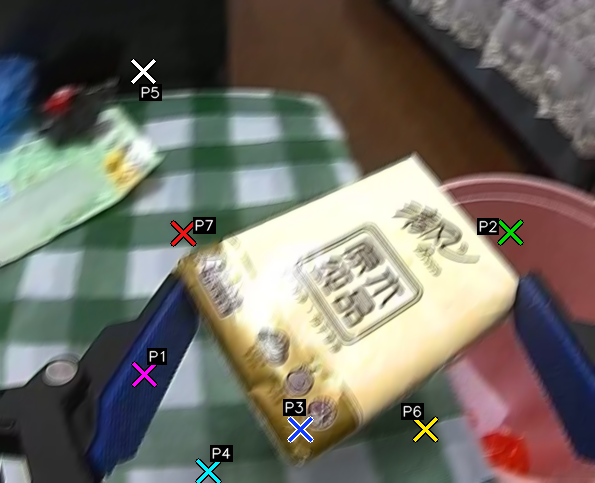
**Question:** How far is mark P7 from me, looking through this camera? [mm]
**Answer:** 243mm.

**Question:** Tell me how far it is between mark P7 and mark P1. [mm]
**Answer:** 159mm.

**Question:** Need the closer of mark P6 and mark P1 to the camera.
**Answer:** Mark P1.

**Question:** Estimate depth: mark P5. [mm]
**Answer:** 318mm.

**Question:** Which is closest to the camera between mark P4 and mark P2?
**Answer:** Mark P4.

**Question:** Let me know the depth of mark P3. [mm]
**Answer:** 92mm.

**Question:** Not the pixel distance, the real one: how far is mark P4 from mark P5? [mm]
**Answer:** 274mm.

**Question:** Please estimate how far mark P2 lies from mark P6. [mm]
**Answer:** 240mm.

